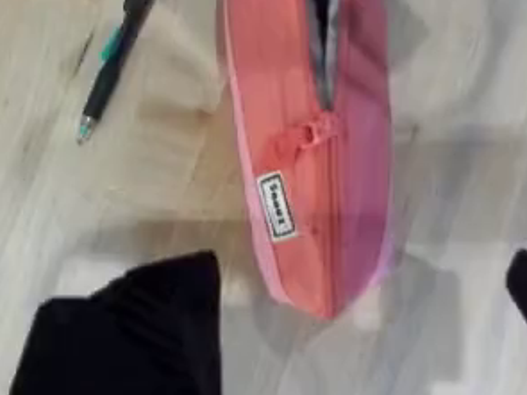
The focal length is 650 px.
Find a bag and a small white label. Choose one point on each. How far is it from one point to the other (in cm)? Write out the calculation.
Bag: pixel (304, 8), depth ≈ 31.8 cm
Small white label: pixel (272, 188), depth ≈ 34.6 cm
Gap in the image plane ≈ 8.8 cm
Depth gap = 34.6 - 31.8 = 2.8 cm
Distance = √(gap in the image plane² + depth gap²) = √(8.8² + 2.8²) = 9.2 cm
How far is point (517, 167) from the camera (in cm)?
39.9
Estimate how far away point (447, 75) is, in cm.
40.6
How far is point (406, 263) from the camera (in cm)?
39.3
